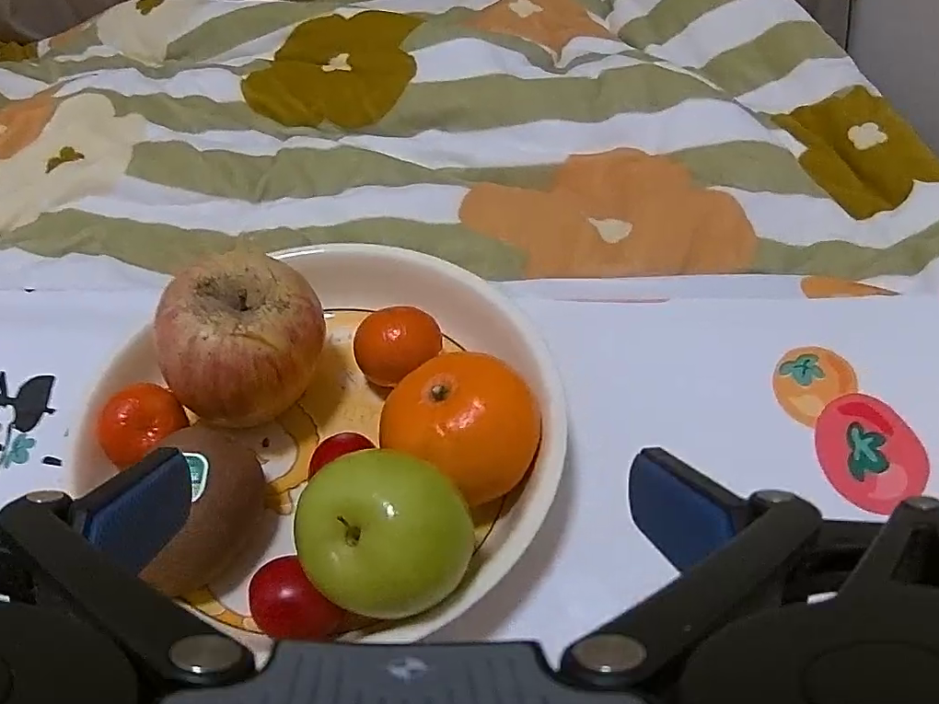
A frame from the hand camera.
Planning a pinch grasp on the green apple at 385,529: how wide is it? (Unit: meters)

0.053

